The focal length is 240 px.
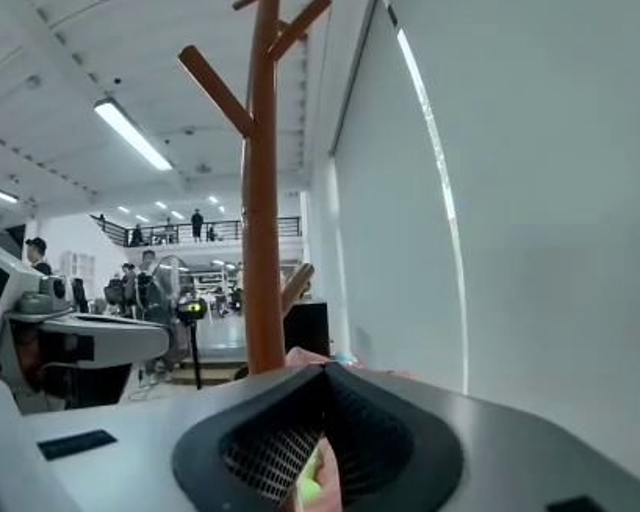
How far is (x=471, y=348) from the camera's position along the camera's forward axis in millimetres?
550

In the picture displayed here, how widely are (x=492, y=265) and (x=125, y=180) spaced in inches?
183.93

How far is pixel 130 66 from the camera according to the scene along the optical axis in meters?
1.306

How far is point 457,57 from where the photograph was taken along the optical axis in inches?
18.57

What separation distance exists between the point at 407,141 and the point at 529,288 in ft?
2.334

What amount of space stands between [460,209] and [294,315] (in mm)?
1209

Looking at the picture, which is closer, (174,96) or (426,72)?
(426,72)

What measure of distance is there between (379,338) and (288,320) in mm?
587

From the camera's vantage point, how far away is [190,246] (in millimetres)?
4009

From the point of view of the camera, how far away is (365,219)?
1.546m

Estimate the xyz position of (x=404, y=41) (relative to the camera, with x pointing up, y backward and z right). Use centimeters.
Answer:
(87.1, -72.1, 34.3)

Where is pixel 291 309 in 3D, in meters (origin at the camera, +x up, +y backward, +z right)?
(-0.352, -1.537, -0.186)

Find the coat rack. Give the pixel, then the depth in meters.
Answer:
[268, 160], 0.204 meters

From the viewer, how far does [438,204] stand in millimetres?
689

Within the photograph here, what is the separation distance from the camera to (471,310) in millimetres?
556

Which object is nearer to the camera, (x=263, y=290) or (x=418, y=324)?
(x=263, y=290)

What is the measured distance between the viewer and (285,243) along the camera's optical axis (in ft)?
12.895

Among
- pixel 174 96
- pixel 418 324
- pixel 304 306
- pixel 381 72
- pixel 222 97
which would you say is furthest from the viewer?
pixel 174 96
